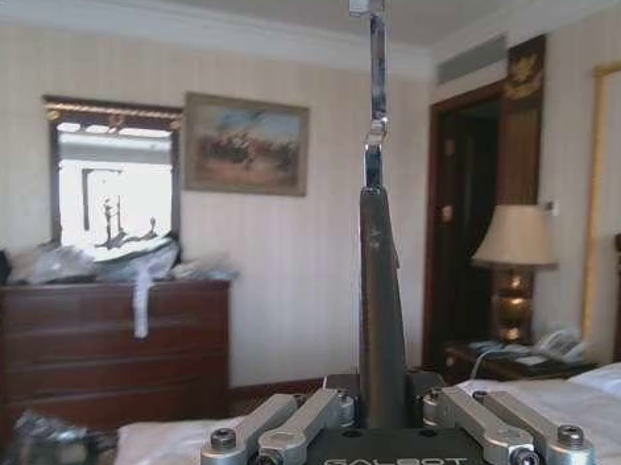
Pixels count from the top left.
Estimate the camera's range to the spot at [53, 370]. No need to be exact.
2.74 meters

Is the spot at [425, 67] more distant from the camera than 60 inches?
yes

